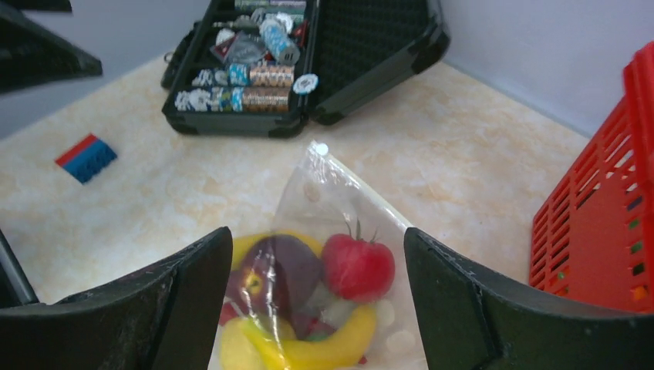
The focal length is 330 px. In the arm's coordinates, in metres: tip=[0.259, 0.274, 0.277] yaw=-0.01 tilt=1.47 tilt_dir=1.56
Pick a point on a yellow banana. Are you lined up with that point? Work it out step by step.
Yellow banana: pixel (332, 354)
Where the gripper would land if it went straight down: (322, 327)
Error right in the image ≈ 0.009 m
Error up in the image ≈ -0.023 m
Image right, in the arm's axes = (cos(yaw), sin(yaw)) = (cos(-0.01), sin(-0.01)) = (1.000, -0.010)
Image up, in the arm's axes = (-sin(yaw), cos(yaw)) = (0.010, 1.000)
Move = error right × image right + error up × image up = 0.009 × (1.000, -0.010) + (-0.023) × (0.010, 1.000) = (0.009, -0.023) m
New position = tip + move = (0.259, 0.274) + (0.009, -0.023) = (0.268, 0.251) m
Distance to move = √(0.009² + (-0.023)²) = 0.025 m
Lined up (within 0.02 m)? 0.025 ≥ 0.02, so no
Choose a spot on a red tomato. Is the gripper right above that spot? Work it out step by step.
Red tomato: pixel (357, 260)
Where the gripper would land if it went straight down: (322, 327)
Error right in the image ≈ 0.034 m
Error up in the image ≈ 0.062 m
Image right, in the arm's axes = (cos(yaw), sin(yaw)) = (cos(-0.01), sin(-0.01)) = (1.000, -0.010)
Image up, in the arm's axes = (-sin(yaw), cos(yaw)) = (0.010, 1.000)
Move = error right × image right + error up × image up = 0.034 × (1.000, -0.010) + 0.062 × (0.010, 1.000) = (0.035, 0.062) m
New position = tip + move = (0.259, 0.274) + (0.035, 0.062) = (0.294, 0.336) m
Distance to move = √(0.035² + 0.062²) = 0.071 m
Lined up (within 0.02 m)? 0.071 ≥ 0.02, so no
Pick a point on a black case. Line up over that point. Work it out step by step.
Black case: pixel (378, 38)
Where the gripper would land if it went straight down: (322, 327)
Error right in the image ≈ 0.077 m
Error up in the image ≈ 0.370 m
Image right, in the arm's axes = (cos(yaw), sin(yaw)) = (cos(-0.01), sin(-0.01)) = (1.000, -0.010)
Image up, in the arm's axes = (-sin(yaw), cos(yaw)) = (0.010, 1.000)
Move = error right × image right + error up × image up = 0.077 × (1.000, -0.010) + 0.370 × (0.010, 1.000) = (0.081, 0.369) m
New position = tip + move = (0.259, 0.274) + (0.081, 0.369) = (0.340, 0.643) m
Distance to move = √(0.081² + 0.369²) = 0.378 m
Already lined up (within 0.02 m)? 0.378 ≥ 0.02, so no
